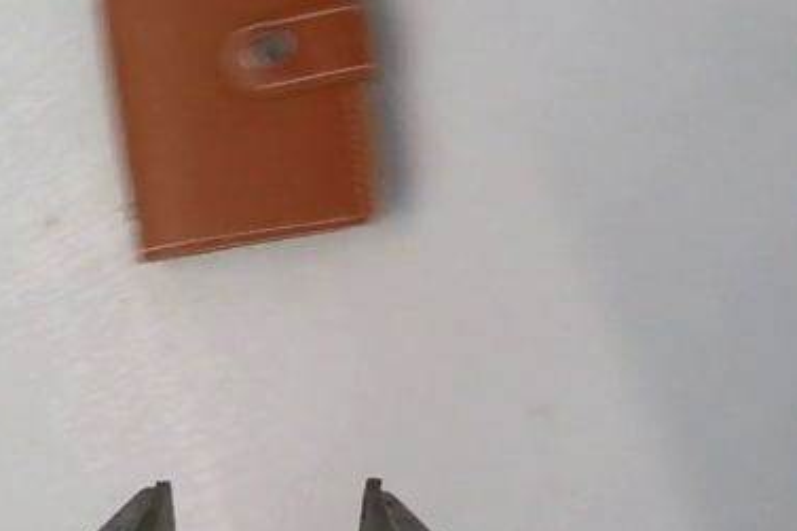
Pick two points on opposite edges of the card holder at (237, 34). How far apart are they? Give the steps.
Physical size: about 7.7 cm
Edges: (114, 84), (371, 43)
Size in the image = sqrt((371 - 114)^2 + (84 - 43)^2) = 260 px
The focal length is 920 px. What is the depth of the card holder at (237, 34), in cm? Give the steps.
Distance from the camera = focal length * physical size / size in the image = 920 * 7.7 / 260 = 27.2 cm
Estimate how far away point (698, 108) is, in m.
0.249
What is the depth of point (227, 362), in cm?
29.4
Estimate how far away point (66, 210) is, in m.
0.302
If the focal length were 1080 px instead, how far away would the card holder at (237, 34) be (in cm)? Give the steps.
Distance from the camera = focal length * physical size / size in the image = 1080 * 7.7 / 260 = 32.0 cm
